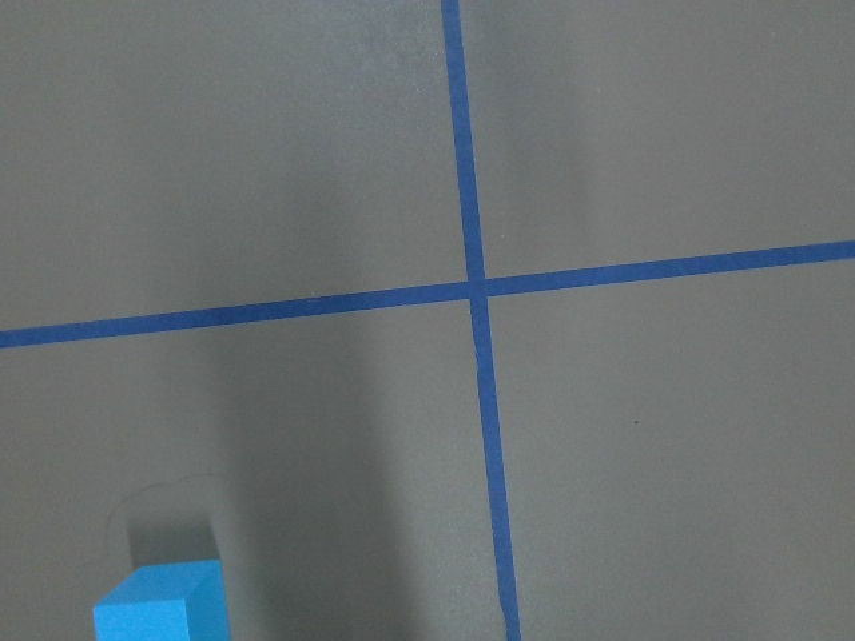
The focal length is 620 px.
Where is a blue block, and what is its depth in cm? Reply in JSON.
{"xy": [174, 601], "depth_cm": 31.3}
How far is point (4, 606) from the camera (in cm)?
36.6
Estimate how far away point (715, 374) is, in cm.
35.4
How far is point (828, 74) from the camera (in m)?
0.35
